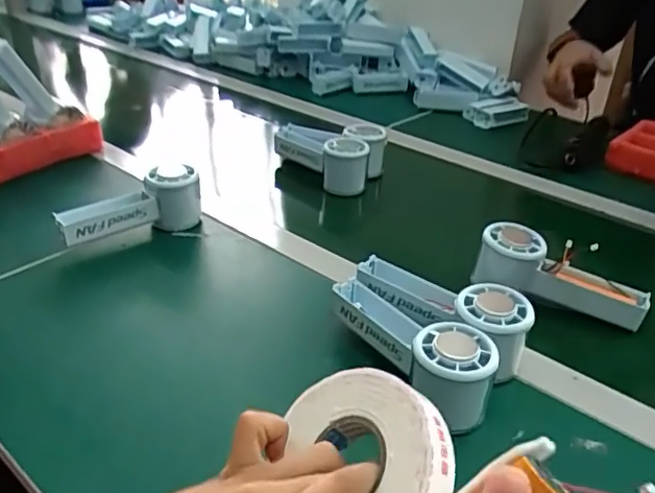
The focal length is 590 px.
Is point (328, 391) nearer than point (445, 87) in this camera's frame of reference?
Yes

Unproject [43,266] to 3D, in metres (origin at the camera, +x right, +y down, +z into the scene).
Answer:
(-0.281, 0.020, 0.583)

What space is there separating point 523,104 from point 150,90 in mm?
754

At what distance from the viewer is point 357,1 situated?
1.175 meters

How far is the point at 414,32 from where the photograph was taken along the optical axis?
1.117m

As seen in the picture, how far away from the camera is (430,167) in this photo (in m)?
0.885

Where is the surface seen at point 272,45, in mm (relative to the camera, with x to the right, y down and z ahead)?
(-104, -380, 1114)

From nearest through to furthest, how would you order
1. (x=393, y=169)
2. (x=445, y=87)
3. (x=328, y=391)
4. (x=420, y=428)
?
(x=420, y=428), (x=328, y=391), (x=393, y=169), (x=445, y=87)

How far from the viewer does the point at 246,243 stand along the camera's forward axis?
63.0cm

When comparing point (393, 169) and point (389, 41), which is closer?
point (393, 169)

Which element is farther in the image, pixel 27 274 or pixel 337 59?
pixel 337 59

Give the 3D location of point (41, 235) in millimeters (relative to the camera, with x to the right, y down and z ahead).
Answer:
(-286, -11, 588)

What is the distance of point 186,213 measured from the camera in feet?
2.083

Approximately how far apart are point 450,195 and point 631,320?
42.4 centimetres

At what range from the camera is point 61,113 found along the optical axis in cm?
77.0

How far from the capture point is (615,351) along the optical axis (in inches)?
31.43

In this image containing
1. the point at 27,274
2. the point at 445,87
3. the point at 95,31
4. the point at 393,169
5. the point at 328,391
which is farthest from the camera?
the point at 95,31

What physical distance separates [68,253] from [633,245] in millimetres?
636

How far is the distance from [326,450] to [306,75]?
0.988 metres

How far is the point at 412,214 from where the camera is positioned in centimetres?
100.5

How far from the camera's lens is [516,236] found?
558mm

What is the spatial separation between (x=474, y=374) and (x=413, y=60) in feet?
2.822

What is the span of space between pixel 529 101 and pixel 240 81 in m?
0.520
